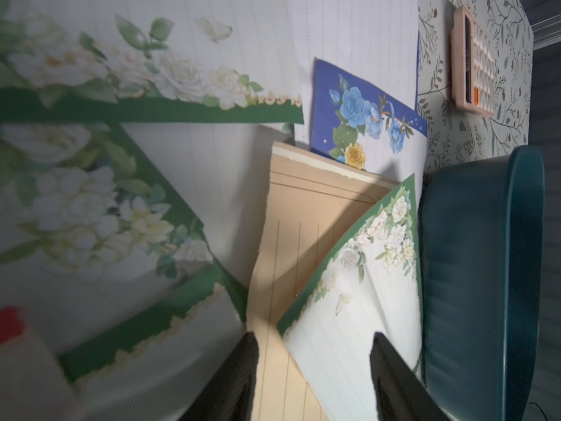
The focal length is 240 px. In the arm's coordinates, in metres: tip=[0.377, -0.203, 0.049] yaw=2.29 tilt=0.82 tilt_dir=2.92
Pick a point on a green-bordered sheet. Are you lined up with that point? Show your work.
Green-bordered sheet: pixel (370, 291)
Going straight down, the gripper lands at: (291, 329)
Error right in the picture ≈ 0.059 m
Error up in the picture ≈ 0.003 m
Picture right, in the arm's axes = (cos(yaw), sin(yaw)) = (cos(2.29), sin(2.29)) = (-0.659, 0.752)
Picture up, in the arm's axes = (-sin(yaw), cos(yaw)) = (-0.752, -0.659)
Move = error right × picture right + error up × picture up = 0.059 × (-0.659, 0.752) + 0.003 × (-0.752, -0.659) = (-0.041, 0.042) m
New position = tip + move = (0.377, -0.203) + (-0.041, 0.042) = (0.336, -0.161) m
Length of the move = √((-0.041)² + 0.042²) = 0.059 m
Lined up (within 0.02 m)? 0.059 ≥ 0.02, so no
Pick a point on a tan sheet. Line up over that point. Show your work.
Tan sheet: pixel (304, 225)
Going straight down, the gripper lands at: (291, 329)
Error right in the picture ≈ 0.011 m
Error up in the picture ≈ 0.043 m
Picture right, in the arm's axes = (cos(yaw), sin(yaw)) = (cos(2.29), sin(2.29)) = (-0.659, 0.752)
Picture up, in the arm's axes = (-sin(yaw), cos(yaw)) = (-0.752, -0.659)
Move = error right × picture right + error up × picture up = 0.011 × (-0.659, 0.752) + 0.043 × (-0.752, -0.659) = (-0.040, -0.020) m
New position = tip + move = (0.377, -0.203) + (-0.040, -0.020) = (0.337, -0.223) m
Length of the move = √((-0.040)² + (-0.020)²) = 0.045 m
Lined up to begin with (within 0.02 m)? 0.045 ≥ 0.02, so no
